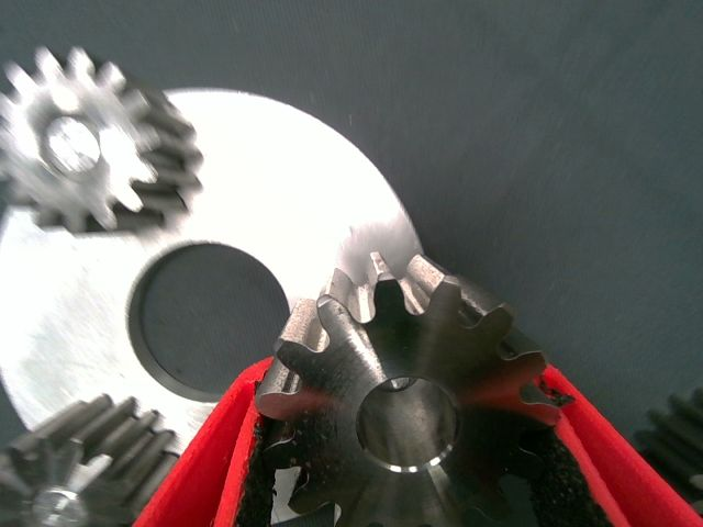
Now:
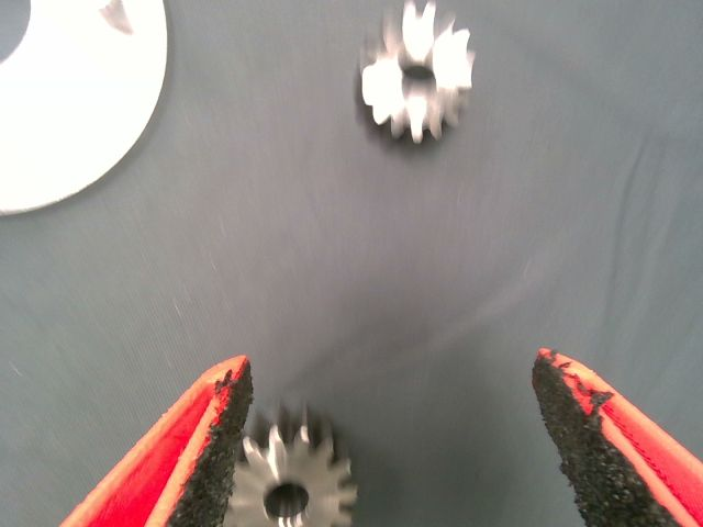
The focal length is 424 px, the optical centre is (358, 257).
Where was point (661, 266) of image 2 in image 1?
out of view
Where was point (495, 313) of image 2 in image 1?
out of view
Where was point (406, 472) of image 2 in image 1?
out of view
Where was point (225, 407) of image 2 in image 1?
on the gripper
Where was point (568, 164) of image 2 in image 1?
out of view
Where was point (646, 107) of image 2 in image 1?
out of view
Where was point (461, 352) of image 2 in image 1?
out of view
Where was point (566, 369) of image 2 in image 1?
on the gripper
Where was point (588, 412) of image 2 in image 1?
on the gripper
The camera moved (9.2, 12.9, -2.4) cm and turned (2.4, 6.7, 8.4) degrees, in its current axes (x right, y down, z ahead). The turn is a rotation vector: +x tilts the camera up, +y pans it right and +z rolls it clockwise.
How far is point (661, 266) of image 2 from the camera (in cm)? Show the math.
In image 1: out of view, so can't triangulate
Depth by eye ≈ 20.5 cm
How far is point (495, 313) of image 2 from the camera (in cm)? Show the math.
In image 1: out of view, so can't triangulate
Depth by eye ≈ 18.8 cm
